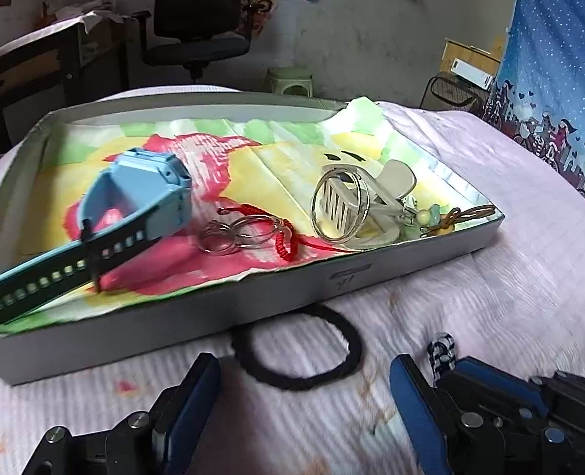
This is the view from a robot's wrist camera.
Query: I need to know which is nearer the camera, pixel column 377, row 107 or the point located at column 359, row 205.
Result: The point located at column 359, row 205.
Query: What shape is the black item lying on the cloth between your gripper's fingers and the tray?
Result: An oval ring
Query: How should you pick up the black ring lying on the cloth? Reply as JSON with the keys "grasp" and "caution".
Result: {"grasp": "pinch one side of the band between the fingertips", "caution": "avoid bumping the tray beside it or snagging the cloth"}
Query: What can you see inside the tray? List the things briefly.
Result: A blue looped item, metallic jewelry-like pieces, red cord
